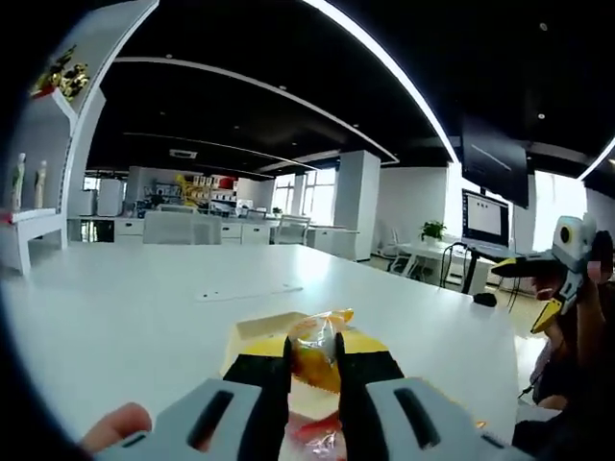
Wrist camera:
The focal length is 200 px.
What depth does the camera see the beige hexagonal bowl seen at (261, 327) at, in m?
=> 0.286
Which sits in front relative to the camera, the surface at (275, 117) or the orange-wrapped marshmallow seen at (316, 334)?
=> orange-wrapped marshmallow seen at (316, 334)
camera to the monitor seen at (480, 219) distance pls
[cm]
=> 68.1
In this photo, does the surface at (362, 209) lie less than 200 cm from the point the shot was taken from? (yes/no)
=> No.
